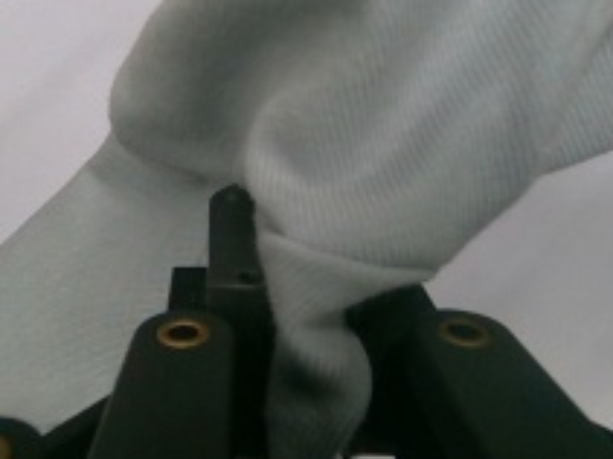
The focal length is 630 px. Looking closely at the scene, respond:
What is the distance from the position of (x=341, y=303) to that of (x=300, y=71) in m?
0.034

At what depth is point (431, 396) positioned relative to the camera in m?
0.071

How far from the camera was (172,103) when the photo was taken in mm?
132

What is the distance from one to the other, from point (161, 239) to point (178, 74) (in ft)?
0.198

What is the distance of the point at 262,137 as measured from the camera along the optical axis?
8.8cm

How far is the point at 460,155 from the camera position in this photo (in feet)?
0.273

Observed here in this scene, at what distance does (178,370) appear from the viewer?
2.71 inches

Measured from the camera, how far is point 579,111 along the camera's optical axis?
0.094 m

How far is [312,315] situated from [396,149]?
0.024 m

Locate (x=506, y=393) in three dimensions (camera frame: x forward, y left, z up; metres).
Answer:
(0.069, -0.020, -0.017)

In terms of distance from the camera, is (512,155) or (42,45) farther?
(42,45)

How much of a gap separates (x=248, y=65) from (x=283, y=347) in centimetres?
4.9

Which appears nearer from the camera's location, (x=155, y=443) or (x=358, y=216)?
(x=155, y=443)

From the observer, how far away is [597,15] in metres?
0.084

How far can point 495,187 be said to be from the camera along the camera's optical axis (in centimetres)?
8.5

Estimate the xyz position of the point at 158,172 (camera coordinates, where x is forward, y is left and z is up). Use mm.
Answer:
(163, 39, 15)

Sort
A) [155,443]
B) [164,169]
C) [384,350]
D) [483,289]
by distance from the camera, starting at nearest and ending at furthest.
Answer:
[155,443], [384,350], [164,169], [483,289]

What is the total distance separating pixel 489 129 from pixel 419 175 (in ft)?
0.034

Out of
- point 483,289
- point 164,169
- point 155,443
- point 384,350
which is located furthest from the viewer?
point 483,289

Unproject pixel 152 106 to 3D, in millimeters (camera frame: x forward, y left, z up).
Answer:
(137, 35, 28)

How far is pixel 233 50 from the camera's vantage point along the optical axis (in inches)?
4.12
